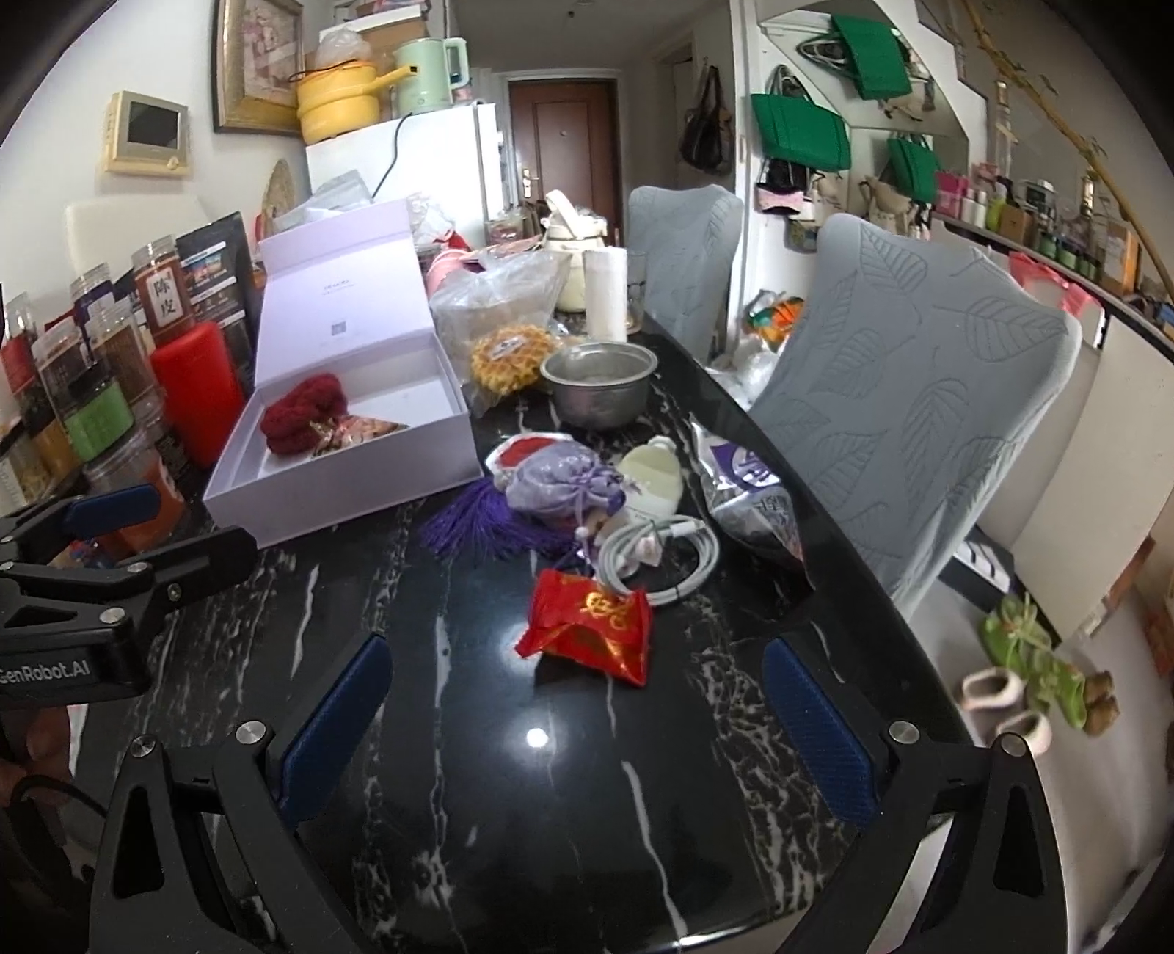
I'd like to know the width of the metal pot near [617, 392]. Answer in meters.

Somewhere near 0.079 m.

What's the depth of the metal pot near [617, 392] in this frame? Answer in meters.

0.345 m, roughly.

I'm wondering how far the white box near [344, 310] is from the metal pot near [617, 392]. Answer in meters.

I'd say 0.361 m.

